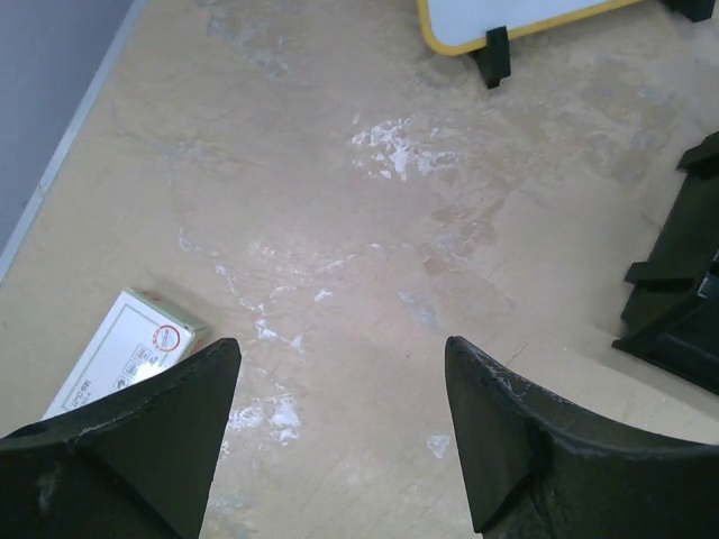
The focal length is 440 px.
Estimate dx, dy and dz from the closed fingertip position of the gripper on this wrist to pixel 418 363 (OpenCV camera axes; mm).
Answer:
(46, 39, 163)

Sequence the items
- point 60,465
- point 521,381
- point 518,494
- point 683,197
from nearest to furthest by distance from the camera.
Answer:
point 60,465 → point 518,494 → point 521,381 → point 683,197

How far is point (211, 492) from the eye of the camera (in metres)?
0.310

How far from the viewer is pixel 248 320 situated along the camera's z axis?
314 mm

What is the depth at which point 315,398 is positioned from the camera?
31.1 cm

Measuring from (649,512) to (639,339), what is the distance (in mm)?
259

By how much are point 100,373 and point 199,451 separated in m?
0.215

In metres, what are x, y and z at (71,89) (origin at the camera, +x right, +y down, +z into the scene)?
(-0.223, -0.140, 0.328)

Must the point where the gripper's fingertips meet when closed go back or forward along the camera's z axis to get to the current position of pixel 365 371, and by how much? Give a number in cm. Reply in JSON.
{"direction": "forward", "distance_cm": 16.3}

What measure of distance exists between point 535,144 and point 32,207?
0.376 metres

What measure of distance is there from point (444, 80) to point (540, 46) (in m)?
0.076

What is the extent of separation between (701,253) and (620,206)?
2.98 inches

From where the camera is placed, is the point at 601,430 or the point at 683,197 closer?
the point at 601,430

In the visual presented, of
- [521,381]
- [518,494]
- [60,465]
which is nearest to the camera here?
[60,465]

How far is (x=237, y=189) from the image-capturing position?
0.318m

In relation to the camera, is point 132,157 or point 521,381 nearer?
point 521,381

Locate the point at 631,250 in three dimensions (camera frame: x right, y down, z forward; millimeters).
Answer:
(192, -16, 311)

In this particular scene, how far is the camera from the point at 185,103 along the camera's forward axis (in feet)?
1.055

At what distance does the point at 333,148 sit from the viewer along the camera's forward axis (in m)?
0.318

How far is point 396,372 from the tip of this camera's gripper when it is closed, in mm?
172

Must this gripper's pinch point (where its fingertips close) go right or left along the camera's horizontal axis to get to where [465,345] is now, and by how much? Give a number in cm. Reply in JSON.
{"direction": "right", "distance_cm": 3.9}

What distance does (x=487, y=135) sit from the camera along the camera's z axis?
0.316 meters

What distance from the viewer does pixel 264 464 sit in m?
0.310

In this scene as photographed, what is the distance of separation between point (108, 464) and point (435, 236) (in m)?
0.268

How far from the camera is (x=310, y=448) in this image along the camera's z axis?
0.310 metres

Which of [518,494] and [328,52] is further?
[328,52]

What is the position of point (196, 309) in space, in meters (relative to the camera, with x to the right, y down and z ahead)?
(-0.122, 0.026, 0.315)
